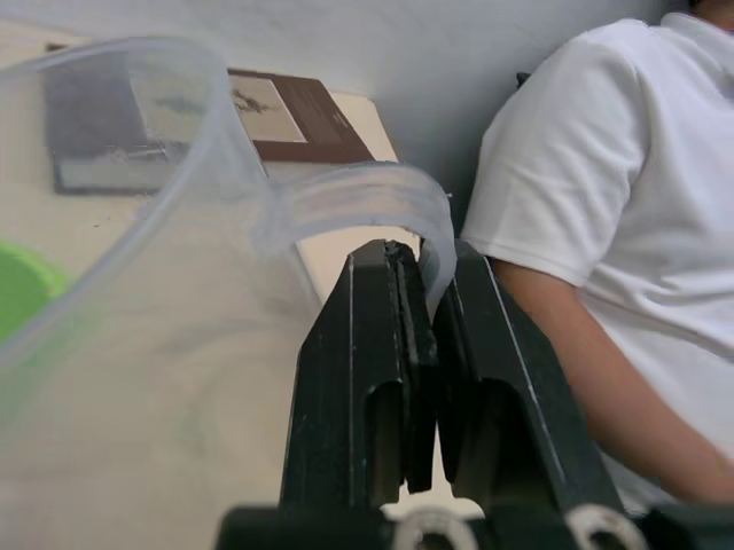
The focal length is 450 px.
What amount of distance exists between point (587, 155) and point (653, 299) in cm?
17.6

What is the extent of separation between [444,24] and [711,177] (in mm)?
339

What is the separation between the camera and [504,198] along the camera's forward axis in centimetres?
48.2

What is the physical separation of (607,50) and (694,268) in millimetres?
245

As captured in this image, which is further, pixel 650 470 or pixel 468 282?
pixel 650 470

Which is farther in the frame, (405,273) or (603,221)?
(603,221)

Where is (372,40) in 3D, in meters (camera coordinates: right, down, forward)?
(0.006, -0.270, 0.521)

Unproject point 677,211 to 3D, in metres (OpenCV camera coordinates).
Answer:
(0.323, -0.063, 0.462)

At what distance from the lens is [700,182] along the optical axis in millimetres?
450

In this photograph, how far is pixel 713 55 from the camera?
1.493ft

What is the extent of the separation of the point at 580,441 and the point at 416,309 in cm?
2.9

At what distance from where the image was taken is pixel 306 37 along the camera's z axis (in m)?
0.490

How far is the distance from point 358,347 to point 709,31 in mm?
598

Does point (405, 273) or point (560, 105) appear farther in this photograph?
point (560, 105)

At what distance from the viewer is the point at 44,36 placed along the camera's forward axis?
37.0 cm

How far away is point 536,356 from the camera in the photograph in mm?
62

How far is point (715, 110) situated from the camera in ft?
1.482

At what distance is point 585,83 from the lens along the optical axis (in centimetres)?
45.8

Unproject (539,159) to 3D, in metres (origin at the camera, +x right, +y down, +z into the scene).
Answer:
(0.181, -0.118, 0.470)

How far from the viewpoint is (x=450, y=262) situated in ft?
0.233

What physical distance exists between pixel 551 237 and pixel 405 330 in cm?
44.4
